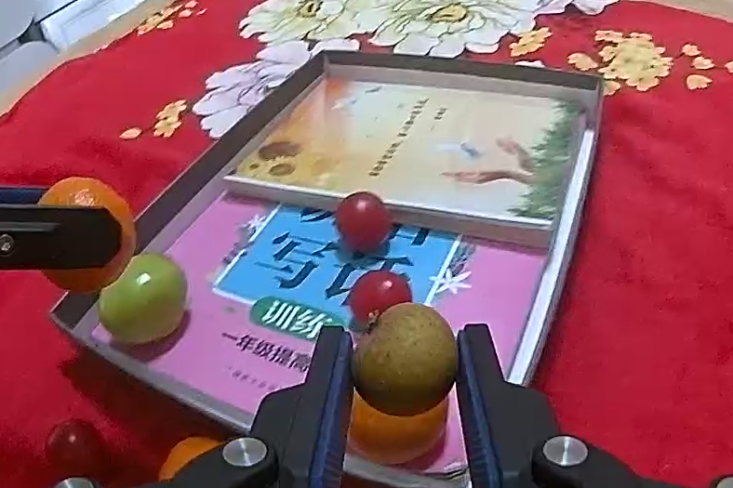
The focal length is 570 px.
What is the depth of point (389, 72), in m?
0.436
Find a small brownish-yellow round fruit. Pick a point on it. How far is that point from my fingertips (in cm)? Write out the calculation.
Where the fingertips would meet: at (412, 353), depth ≈ 12.9 cm
Small brownish-yellow round fruit: at (406, 360), depth ≈ 10.3 cm
Ahead = object depth − fingertip depth = 10.3 − 12.9 = -2.6 cm
Right of the fingertips ≈ -0.1 cm
Down from the fingertips ≈ -0.6 cm
Straight-line distance = √(ahead² + right² + down²) = √((-2.6)² + (-0.1)² + (-0.6)²) = 2.7 cm
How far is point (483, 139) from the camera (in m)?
0.363
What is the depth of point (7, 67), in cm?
108.8
